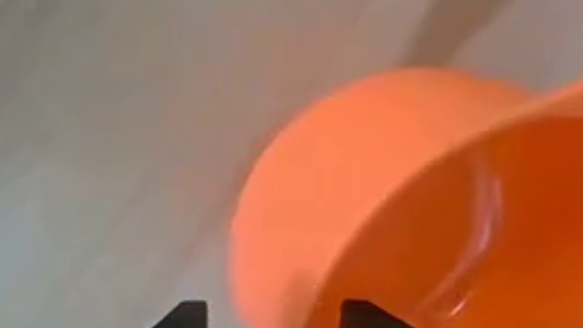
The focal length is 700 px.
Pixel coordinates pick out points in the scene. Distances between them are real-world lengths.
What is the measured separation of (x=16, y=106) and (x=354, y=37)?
0.236 ft

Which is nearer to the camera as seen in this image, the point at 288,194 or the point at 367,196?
the point at 367,196

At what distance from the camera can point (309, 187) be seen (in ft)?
0.42

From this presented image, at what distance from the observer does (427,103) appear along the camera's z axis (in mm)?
127

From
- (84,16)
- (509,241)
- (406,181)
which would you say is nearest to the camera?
(406,181)

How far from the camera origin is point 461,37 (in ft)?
0.53

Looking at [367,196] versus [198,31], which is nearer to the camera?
[367,196]

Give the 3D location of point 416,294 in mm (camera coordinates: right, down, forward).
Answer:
(28, 30, 159)

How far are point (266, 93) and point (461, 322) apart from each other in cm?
6.9

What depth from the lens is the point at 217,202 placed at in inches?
6.09

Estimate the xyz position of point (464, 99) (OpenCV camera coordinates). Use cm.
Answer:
(2.9, -1.1, 12.3)

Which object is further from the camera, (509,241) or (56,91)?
(509,241)

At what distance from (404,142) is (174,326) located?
0.160ft

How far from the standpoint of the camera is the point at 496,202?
0.511ft

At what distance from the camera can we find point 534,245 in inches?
6.11

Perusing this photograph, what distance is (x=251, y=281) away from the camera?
137mm

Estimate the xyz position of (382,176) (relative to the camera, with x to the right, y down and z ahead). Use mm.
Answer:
(14, 2, 112)

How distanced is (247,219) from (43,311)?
0.05 meters

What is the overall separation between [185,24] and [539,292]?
0.10 metres

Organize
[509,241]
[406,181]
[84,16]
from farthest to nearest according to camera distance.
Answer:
[509,241], [84,16], [406,181]

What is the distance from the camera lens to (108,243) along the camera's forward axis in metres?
0.15

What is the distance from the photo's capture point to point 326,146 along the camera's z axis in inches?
5.22

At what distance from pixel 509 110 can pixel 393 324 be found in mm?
38
